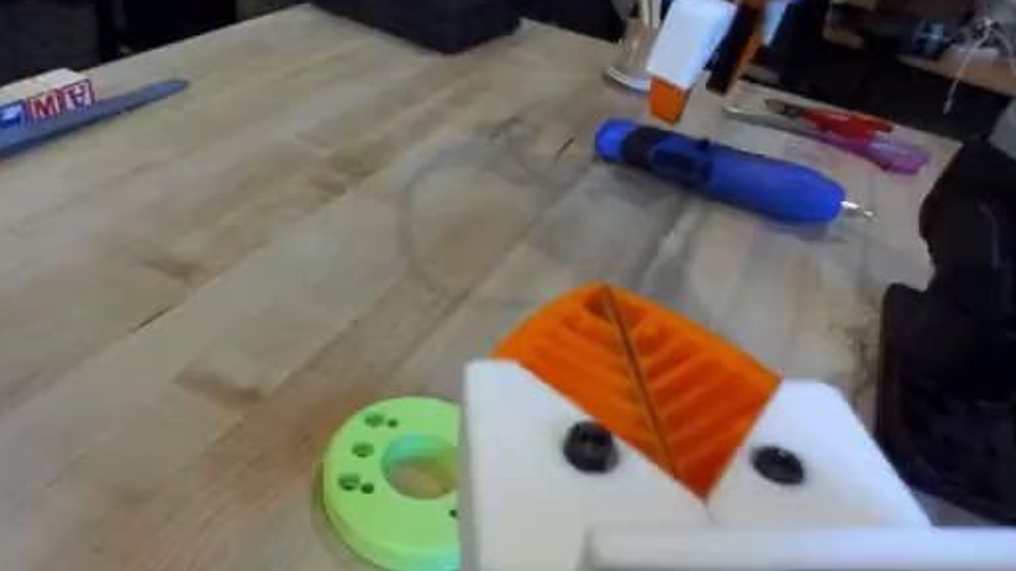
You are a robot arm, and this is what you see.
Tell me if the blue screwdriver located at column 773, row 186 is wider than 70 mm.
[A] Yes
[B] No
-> [B] No
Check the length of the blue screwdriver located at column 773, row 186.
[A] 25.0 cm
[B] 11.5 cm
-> [A] 25.0 cm
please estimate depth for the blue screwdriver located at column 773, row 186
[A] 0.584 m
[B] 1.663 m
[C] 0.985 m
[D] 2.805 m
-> [A] 0.584 m
